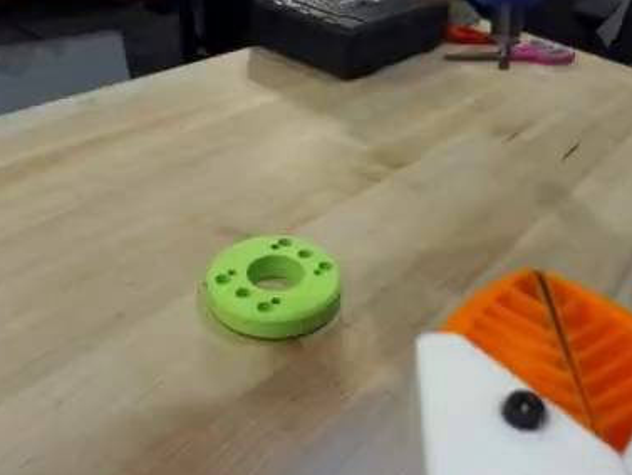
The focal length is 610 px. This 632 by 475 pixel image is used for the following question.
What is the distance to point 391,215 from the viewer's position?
51.1 cm

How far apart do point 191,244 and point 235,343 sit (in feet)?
0.354

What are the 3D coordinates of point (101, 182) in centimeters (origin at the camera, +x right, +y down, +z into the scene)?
(-17.3, -4.4, 52.7)

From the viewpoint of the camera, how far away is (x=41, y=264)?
0.438 metres

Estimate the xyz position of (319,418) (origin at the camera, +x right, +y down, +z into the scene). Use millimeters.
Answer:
(2, 102, 341)

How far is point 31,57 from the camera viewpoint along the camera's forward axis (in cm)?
146.7

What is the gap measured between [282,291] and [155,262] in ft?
0.308

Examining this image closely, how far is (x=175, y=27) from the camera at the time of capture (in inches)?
136.89

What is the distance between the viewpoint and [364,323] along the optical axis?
40.4cm

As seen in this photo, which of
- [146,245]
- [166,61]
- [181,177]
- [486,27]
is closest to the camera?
[146,245]

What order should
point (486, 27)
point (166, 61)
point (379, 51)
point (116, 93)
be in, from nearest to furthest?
point (116, 93), point (379, 51), point (486, 27), point (166, 61)

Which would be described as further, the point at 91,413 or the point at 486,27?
the point at 486,27

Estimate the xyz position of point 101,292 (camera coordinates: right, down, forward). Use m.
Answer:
(-0.139, 0.037, 0.418)

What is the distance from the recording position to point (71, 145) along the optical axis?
1.879 feet

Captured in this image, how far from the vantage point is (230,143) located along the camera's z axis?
59.4cm

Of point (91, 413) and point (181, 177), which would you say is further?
point (181, 177)

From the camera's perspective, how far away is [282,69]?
2.461 feet

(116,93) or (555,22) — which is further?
(555,22)

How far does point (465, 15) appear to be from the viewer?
3.123 feet

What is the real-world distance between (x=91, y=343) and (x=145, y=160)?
0.220 m

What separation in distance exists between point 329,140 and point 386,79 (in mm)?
182

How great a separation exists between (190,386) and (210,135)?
30.9 centimetres

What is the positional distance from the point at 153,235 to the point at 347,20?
39.1 centimetres
